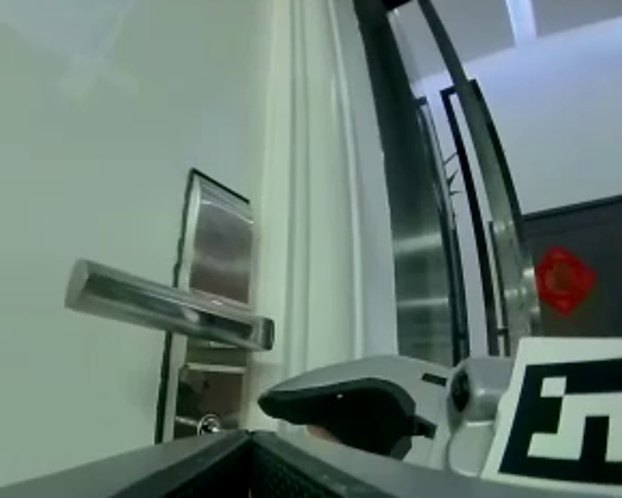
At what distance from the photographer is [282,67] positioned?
1.256 ft

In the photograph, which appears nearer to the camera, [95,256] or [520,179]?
[95,256]

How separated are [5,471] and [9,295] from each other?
9.5cm

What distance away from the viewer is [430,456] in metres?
0.13

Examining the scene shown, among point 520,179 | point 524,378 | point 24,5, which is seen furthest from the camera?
point 520,179

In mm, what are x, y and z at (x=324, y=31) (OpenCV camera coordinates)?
(34, -349, 482)

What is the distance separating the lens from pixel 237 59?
34.1 cm

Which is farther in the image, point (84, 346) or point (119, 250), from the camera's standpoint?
point (119, 250)

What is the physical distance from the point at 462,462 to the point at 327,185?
284 millimetres

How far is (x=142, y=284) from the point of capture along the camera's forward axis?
12.5cm

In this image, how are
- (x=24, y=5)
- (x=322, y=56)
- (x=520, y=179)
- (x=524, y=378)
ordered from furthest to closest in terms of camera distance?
(x=520, y=179) → (x=322, y=56) → (x=24, y=5) → (x=524, y=378)

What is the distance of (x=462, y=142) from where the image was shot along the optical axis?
1.48 meters

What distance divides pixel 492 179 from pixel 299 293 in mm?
453

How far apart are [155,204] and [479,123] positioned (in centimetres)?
62.4

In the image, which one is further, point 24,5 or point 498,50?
point 498,50

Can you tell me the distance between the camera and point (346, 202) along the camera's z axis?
0.36m

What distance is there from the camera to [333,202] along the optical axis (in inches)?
13.80

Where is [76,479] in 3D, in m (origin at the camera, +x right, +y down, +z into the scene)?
(-0.055, 0.057, 0.054)

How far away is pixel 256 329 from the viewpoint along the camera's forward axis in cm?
18.3

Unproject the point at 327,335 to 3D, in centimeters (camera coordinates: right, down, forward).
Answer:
(1.6, 8.0, 29.4)

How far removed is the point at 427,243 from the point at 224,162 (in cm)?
40.8

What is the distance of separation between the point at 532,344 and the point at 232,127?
294 millimetres

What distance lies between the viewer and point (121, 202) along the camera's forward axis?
19.0 centimetres
